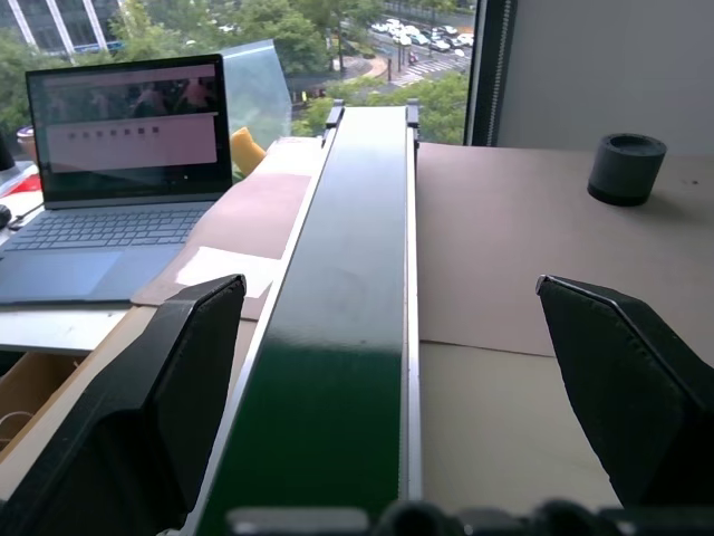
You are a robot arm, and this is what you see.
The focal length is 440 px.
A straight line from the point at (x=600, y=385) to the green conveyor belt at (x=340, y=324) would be 0.159 meters long.
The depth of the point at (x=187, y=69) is 0.636 meters.
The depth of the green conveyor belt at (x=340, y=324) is 0.229 meters.
